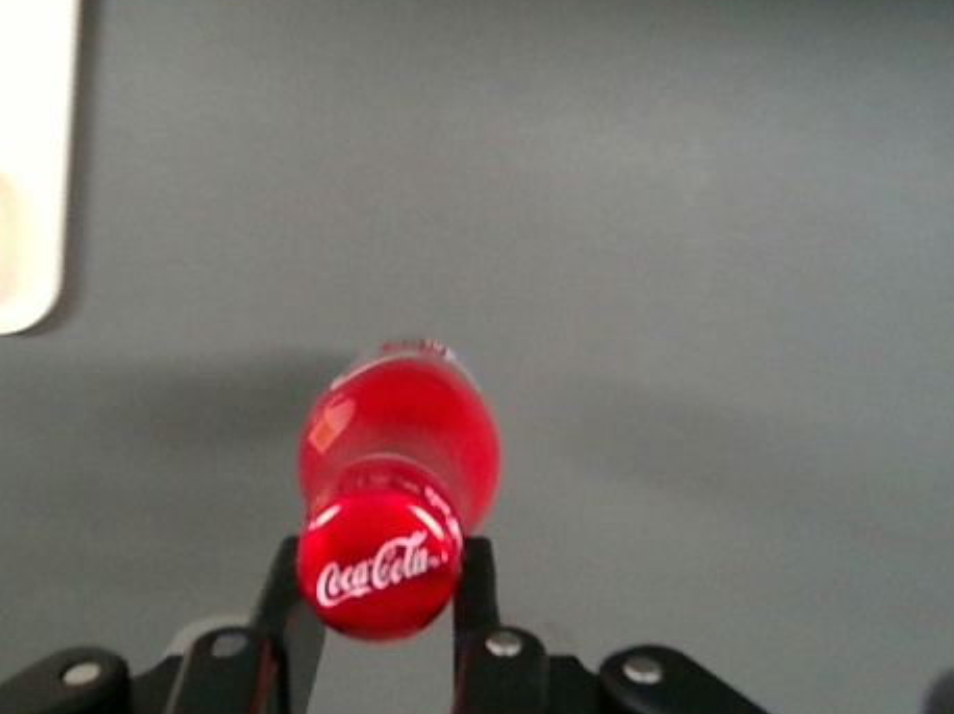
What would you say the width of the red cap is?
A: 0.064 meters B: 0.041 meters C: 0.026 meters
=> C: 0.026 meters
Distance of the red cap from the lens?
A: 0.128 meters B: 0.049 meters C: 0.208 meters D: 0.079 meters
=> A: 0.128 meters
